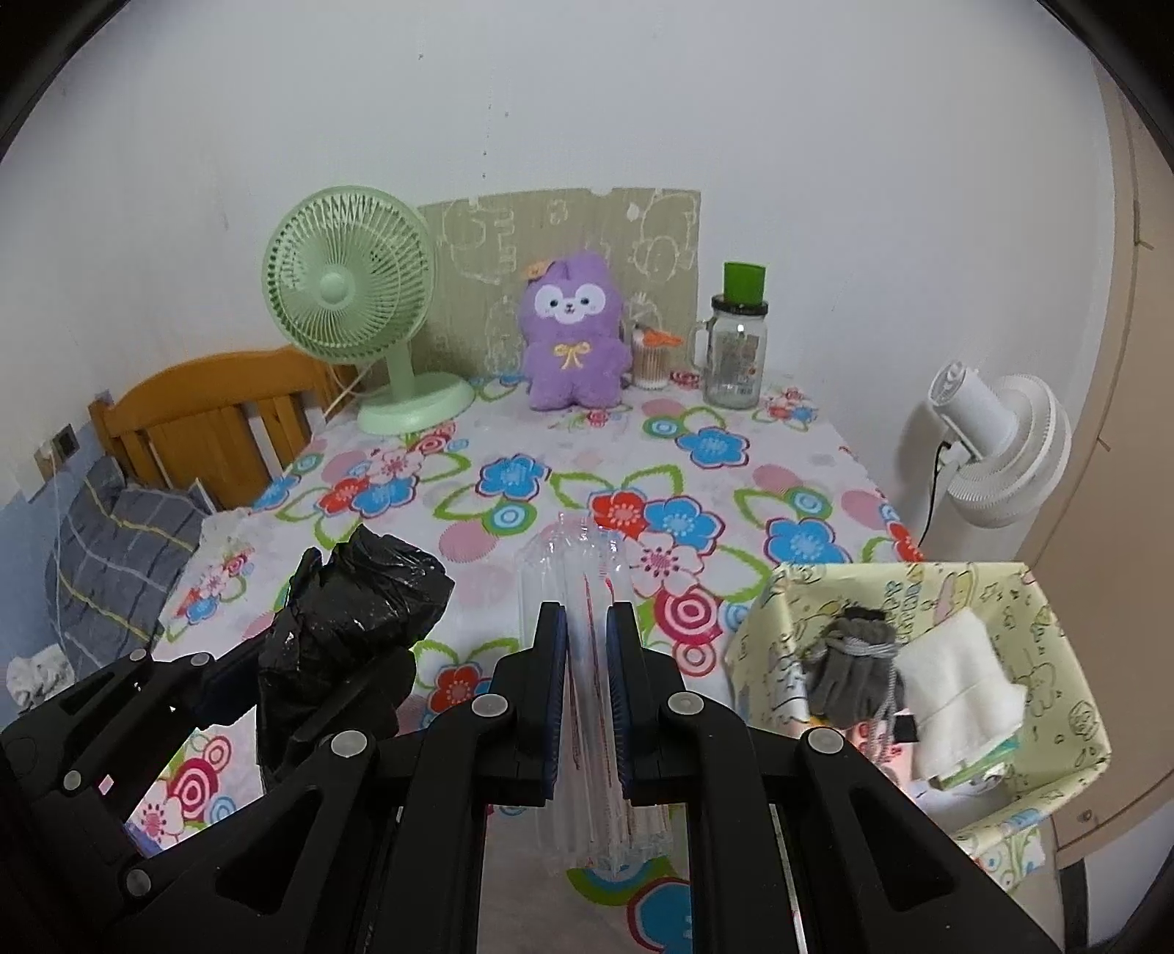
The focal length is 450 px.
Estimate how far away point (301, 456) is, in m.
0.522
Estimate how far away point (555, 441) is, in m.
0.508
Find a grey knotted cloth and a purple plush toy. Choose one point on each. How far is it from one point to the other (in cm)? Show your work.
Grey knotted cloth: at (855, 668), depth ≈ 18.0 cm
Purple plush toy: at (577, 338), depth ≈ 53.3 cm
Difference in the image plane ≈ 31.6 cm
Depth difference = 53.3 - 18.0 = 35.3 cm
Distance = √(difference in the image plane² + depth difference²) = √(31.6² + 35.3²) = 47.4 cm
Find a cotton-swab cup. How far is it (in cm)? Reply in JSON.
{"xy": [651, 360], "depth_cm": 58.8}
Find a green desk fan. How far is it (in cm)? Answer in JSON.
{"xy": [353, 294], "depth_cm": 39.7}
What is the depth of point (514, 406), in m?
0.589
